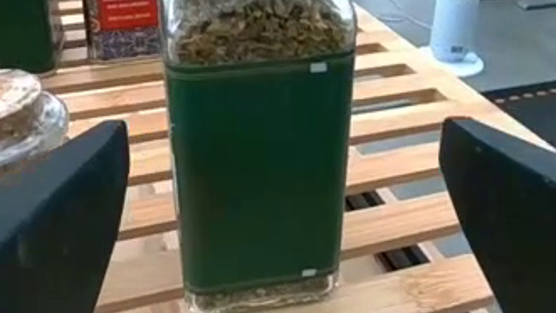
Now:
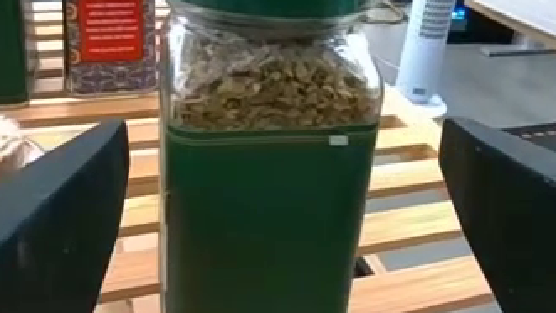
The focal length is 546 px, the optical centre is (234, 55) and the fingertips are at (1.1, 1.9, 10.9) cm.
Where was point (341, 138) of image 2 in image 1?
[321, 66]
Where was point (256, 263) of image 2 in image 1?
[255, 184]
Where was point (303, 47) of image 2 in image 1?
out of view
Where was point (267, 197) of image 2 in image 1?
[260, 123]
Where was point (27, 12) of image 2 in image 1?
out of view
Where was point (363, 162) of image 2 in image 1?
[343, 86]
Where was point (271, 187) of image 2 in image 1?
[262, 114]
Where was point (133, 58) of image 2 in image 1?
[150, 23]
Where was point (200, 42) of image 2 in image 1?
out of view
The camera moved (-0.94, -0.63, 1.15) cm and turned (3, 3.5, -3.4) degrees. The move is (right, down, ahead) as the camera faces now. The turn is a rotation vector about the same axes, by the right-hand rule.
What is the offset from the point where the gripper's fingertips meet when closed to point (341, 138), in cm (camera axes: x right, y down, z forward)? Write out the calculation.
Same point in image 1: (321, 66)
Lens distortion: small
With the camera's turn undone = (321, 66) rotated by (-3, -3.5, 3.4) degrees = (286, 99)
Parallax in x = 286 - 341 = -55 px
Pixels from centre = 286 - 234 = 52 px
Depth = (focal length × move right - pixels from centre × move ahead) / parallax = (546 × (-0.94) - 52 × 1.15) / (-55) = (-513.24 - 59.8) / (-55) = -573.04 / (-55) = 10.4 cm
Right of the camera = (x - centre x) × depth / focal length = (341 - 234) × 10.4 / 546 = 2.0 cm
Down from the camera = (y - centre y) × depth / focal length = (138 - 55) × 10.4 / 546 = 1.6 cm
Offset = (right, down, depth) - fingertips = (2.0, 1.6, 10.4) - (1.1, 1.9, 10.9) = (0.9, -0.3, -0.5) cm
Between the fingers? yes
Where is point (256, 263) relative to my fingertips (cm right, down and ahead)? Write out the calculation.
Same point in image 1: (255, 184)
Lens distortion: small
With the camera's turn undone = (255, 184) rotated by (-3, -3.5, 3.4) degrees = (213, 215)
Parallax in y = 215 - 263 = -48 px
Pixels from centre = 215 - 55 = 160 px
Depth = (focal length × move down - pixels from centre × move ahead) / parallax = (546 × (-0.63) - 160 × 1.15) / (-48) = (-343.98 - 184) / (-48) = -527.98 / (-48) = 11.0 cm
Right of the camera = (x - centre x) × depth / focal length = (256 - 234) × 11.0 / 546 = 0.4 cm
Down from the camera = (y - centre y) × depth / focal length = (263 - 55) × 11.0 / 546 = 4.2 cm
Offset = (right, down, depth) - fingertips = (0.4, 4.2, 11.0) - (1.1, 1.9, 10.9) = (-0.7, 2.3, 0.1) cm
Between the fingers? no
